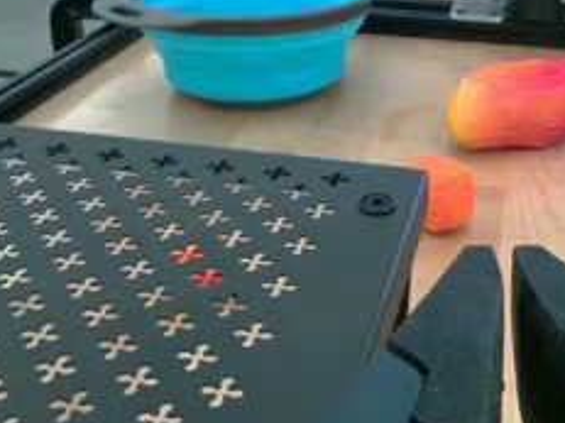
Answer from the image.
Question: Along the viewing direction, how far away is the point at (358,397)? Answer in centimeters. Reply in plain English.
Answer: In camera coordinates, the point at (358,397) has a depth of 6.7 centimeters.

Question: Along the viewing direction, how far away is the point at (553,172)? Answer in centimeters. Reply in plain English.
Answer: In camera coordinates, the point at (553,172) has a depth of 49.4 centimeters.

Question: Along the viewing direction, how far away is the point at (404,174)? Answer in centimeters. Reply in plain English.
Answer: In camera coordinates, the point at (404,174) has a depth of 21.2 centimeters.

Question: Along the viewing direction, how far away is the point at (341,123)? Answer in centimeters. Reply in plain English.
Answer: In camera coordinates, the point at (341,123) has a depth of 57.7 centimeters.

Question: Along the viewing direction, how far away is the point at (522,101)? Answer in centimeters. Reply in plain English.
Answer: In camera coordinates, the point at (522,101) has a depth of 50.2 centimeters.

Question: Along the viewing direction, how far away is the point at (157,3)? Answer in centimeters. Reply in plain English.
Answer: In camera coordinates, the point at (157,3) has a depth of 64.7 centimeters.

